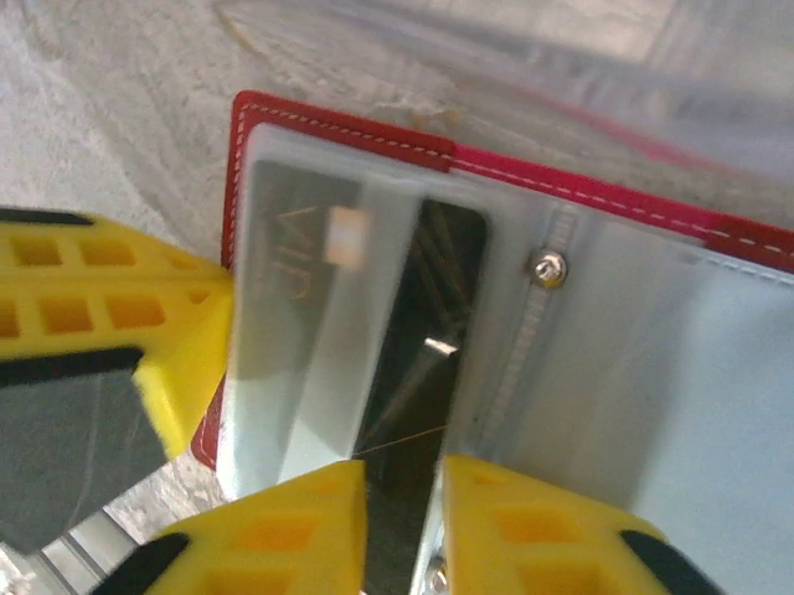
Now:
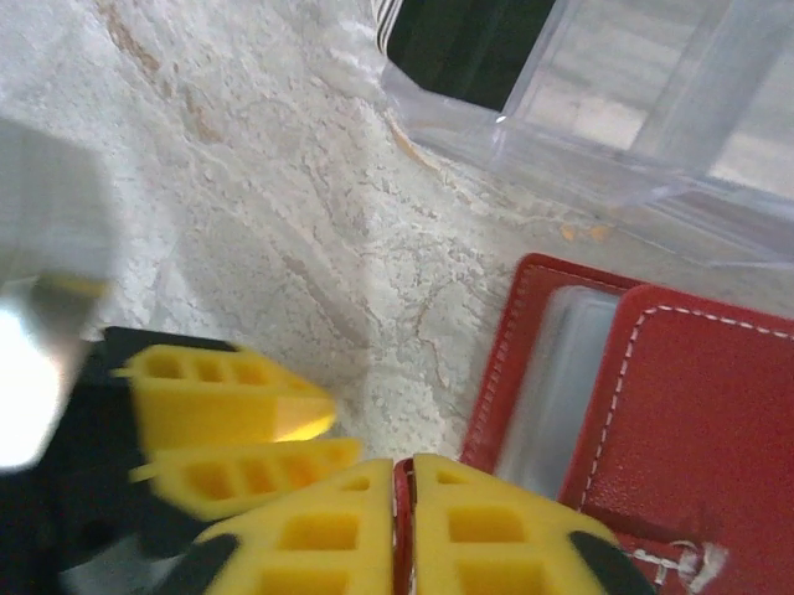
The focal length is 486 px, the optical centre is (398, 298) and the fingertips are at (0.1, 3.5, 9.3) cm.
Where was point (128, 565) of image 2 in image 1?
out of view
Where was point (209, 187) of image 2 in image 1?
[61, 116]
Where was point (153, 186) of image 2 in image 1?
[15, 121]
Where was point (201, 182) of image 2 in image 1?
[54, 110]
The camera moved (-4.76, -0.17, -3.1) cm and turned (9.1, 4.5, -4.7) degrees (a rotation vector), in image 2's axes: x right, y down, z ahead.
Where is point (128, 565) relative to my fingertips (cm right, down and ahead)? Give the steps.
Same point in image 1: out of view, so can't triangulate
Depth by eye ≈ 8.9 cm
Right of the camera = (x − centre x) × depth / focal length = (128 − 398) × 8.9 / 486 = -4.9 cm
Down from the camera = (y − centre y) × depth / focal length = (565 − 298) × 8.9 / 486 = 4.9 cm
From the fingertips = (right, down, depth) − fingertips = (-4.9, 4.9, 8.9) − (0.1, 3.5, 9.3) = (-5.0, 1.4, -0.4) cm
Would closing now pinch that exact spot? no
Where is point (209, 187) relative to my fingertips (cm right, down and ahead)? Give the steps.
Same point in image 1: (61, 116)
Lens distortion: small
With the camera's turn undone = (61, 116) rotated by (-9.1, -4.5, 4.7) degrees = (34, 164)
Parallax in x = 34 − 209 = -175 px
Pixels from centre = 34 − 398 = -364 px
Depth = (focal length × move right − pixels from centre × move ahead) / parallax = (486 × (-4.76) − (-364) × (-3.1)) / (-175) = (-2313.36 − 1128.4) / (-175) = -3441.76 / (-175) = 19.7 cm
Right of the camera = (x − centre x) × depth / focal length = (209 − 398) × 19.7 / 486 = -7.7 cm
Down from the camera = (y − centre y) × depth / focal length = (187 − 298) × 19.7 / 486 = -4.5 cm
From the fingertips = (right, down, depth) − fingertips = (-7.7, -4.5, 19.7) − (0.1, 3.5, 9.3) = (-7.8, -8.0, 10.4) cm
Would closing now pinch that exact spot? no
